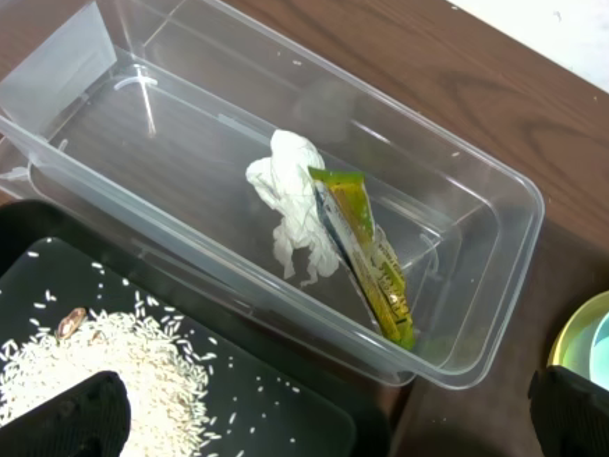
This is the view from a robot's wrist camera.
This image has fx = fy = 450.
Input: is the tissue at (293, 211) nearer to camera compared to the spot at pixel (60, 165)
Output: No.
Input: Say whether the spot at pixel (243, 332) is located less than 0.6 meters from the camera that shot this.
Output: Yes.
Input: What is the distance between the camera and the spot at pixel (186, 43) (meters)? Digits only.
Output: 0.319
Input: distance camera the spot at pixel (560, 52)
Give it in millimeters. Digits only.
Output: 443
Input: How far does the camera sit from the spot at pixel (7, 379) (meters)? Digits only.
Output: 0.273
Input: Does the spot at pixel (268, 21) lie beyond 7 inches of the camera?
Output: Yes.
